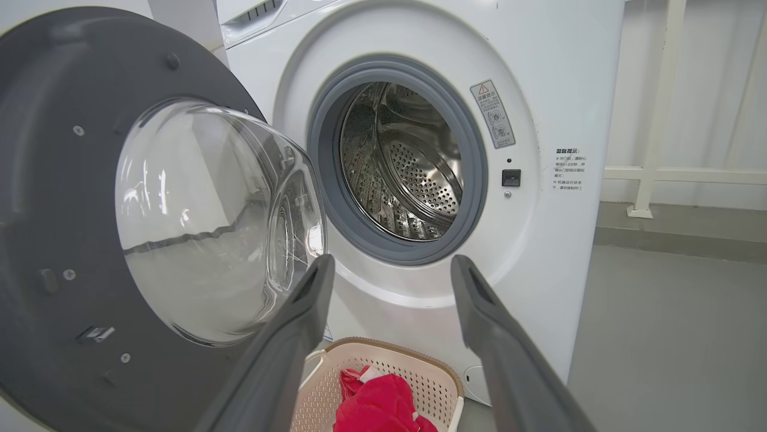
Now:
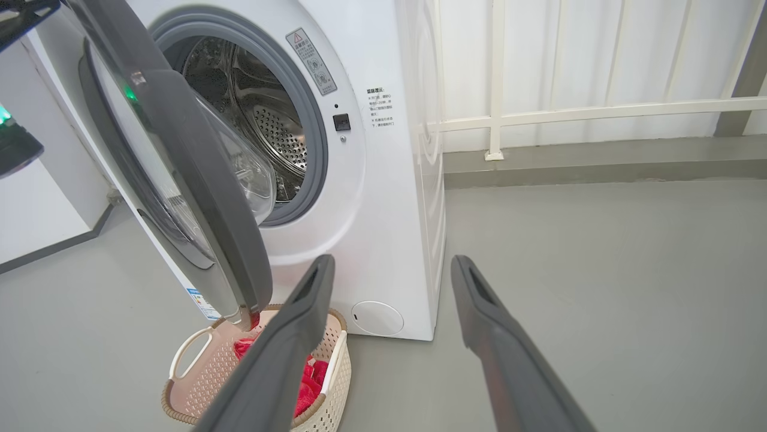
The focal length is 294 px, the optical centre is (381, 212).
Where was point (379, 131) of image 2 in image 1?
[559, 193]
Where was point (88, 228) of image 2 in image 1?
[228, 222]
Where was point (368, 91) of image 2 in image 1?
[557, 151]
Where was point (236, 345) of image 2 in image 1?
[342, 374]
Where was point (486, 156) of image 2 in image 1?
[630, 211]
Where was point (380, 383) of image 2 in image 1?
out of view
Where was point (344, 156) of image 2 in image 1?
[504, 211]
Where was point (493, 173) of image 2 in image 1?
[638, 233]
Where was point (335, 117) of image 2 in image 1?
[505, 172]
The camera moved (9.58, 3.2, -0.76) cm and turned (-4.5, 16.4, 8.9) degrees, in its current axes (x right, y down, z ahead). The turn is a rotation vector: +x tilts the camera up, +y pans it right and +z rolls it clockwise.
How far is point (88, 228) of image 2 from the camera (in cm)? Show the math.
Match in image 1: (228, 222)
Lens distortion: too large to triangulate
Estimated depth ≈ 135.8 cm
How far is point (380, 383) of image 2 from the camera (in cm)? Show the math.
Match in image 1: out of view, so can't triangulate
Estimated depth ≈ 52.5 cm
